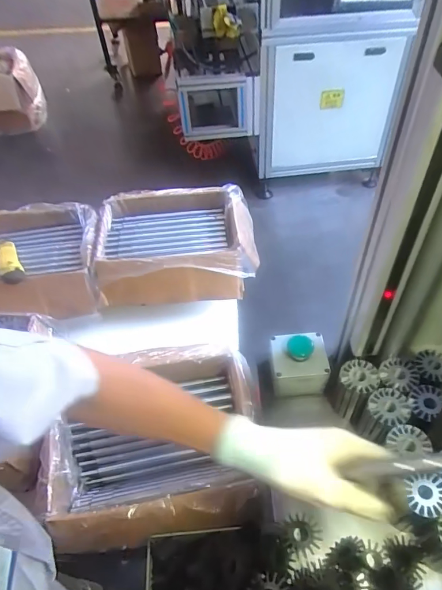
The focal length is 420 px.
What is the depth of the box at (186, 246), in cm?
91.7
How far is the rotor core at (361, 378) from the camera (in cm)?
58.1
